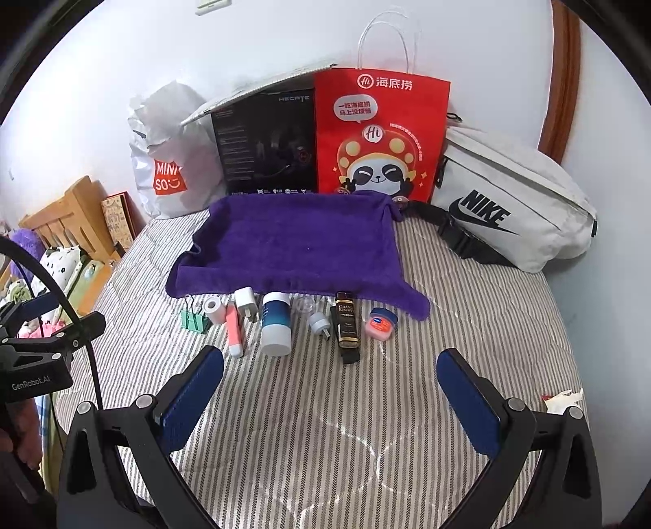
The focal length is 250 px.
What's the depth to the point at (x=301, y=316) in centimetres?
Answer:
32.8 centimeters
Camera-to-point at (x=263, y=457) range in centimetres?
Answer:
20.6 centimeters
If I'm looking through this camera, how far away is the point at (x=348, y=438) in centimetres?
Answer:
22.3 centimeters
